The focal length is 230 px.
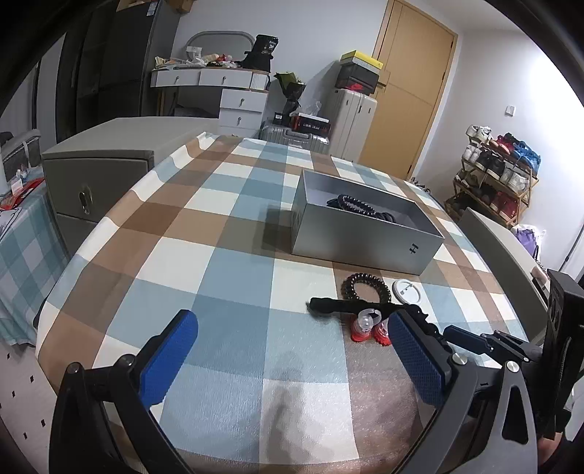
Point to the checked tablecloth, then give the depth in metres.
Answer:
(219, 218), 0.264 metres

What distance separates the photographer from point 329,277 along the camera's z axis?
23.1 centimetres

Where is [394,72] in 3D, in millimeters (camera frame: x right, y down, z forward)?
(1016, -1759, 1542)

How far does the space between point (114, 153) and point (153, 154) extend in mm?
92

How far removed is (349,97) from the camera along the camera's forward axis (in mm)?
1341

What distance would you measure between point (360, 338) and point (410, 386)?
66 millimetres

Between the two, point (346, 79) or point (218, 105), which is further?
point (218, 105)

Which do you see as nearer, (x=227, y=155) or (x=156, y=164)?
(x=156, y=164)

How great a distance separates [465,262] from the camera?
0.34 metres

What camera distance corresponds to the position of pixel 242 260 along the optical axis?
0.22 metres

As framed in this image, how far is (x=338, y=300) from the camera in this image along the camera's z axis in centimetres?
19.1

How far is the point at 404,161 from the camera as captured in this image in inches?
86.74

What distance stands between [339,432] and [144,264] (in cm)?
21.8

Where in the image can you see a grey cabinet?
[99, 171]

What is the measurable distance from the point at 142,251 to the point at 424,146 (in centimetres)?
274.8

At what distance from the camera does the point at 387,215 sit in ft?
0.90

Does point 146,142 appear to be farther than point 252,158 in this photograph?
No

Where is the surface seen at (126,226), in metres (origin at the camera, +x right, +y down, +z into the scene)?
(-0.196, -0.027, 0.211)

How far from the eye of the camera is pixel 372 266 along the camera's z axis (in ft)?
0.84
